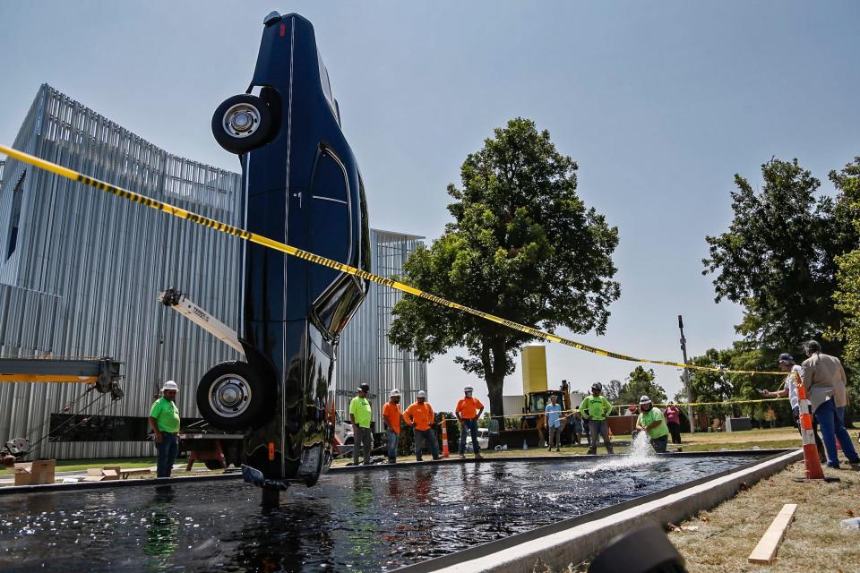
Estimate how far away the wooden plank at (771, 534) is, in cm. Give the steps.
Endpoints: (797, 504), (756, 563)
Actual size ≈ 36.4 cm
Apparent size = sqrt((797 - 756)^2 + (563 - 504)^2) = 72 px
Focal length ≈ 570 px
Depth = focal length * actual size / apparent size = 570 * 36.4 / 72 = 288.2 cm
